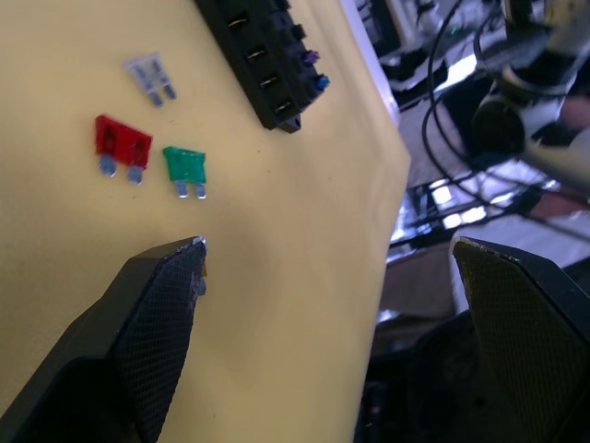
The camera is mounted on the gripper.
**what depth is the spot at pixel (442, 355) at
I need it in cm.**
29.0 cm

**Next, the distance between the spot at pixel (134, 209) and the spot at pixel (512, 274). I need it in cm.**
11.0 cm

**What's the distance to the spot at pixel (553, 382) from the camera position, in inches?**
2.4 in

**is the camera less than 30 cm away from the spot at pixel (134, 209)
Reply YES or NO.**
YES

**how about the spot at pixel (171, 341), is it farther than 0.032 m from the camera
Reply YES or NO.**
YES

